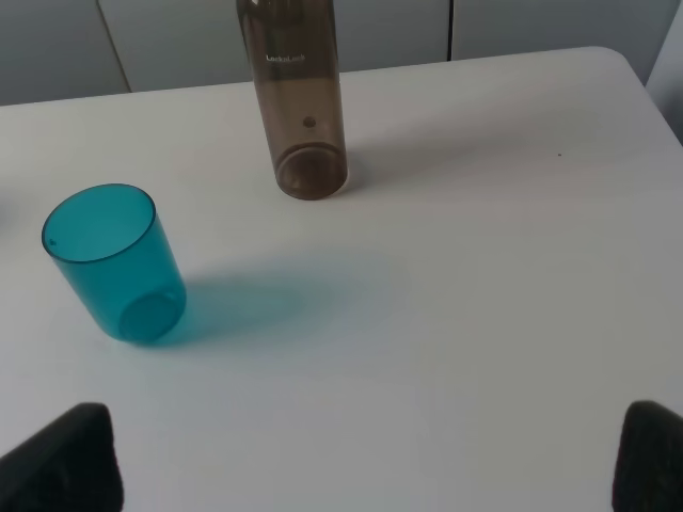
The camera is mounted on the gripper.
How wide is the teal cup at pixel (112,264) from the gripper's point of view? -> 62 mm
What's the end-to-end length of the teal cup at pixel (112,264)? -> Around 106 mm long.
